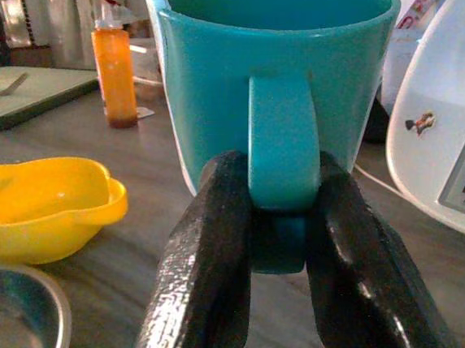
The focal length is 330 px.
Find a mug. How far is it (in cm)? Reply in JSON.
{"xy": [271, 51], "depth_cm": 7.8}
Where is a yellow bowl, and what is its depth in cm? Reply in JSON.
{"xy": [58, 201], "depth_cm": 29.8}
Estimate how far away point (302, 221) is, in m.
0.075
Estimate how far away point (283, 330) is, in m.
0.207
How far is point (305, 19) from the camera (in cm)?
14.8
